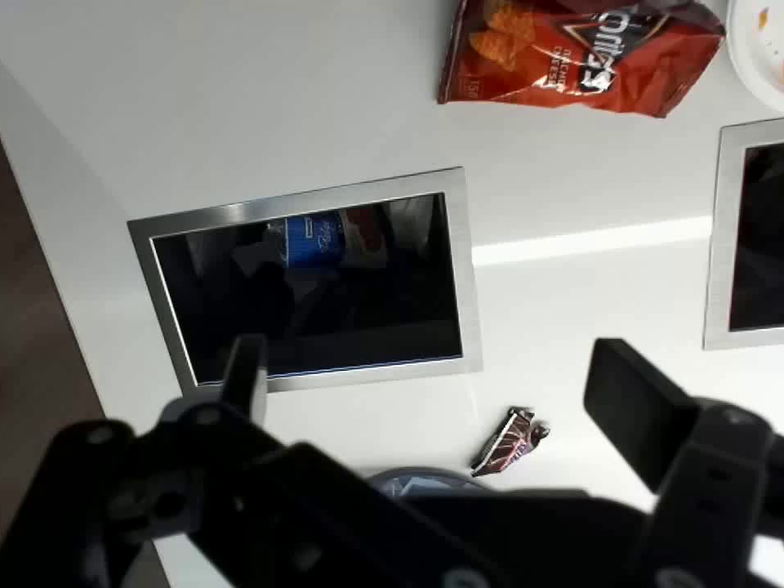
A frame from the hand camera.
how long the dark inset seen at (331, 278) in real life
(in centimetres)
25.4 centimeters
Tell me how far into the scene the dark inset seen at (331, 278) sits, measured from the camera. (in centimetres)
52.6 centimeters
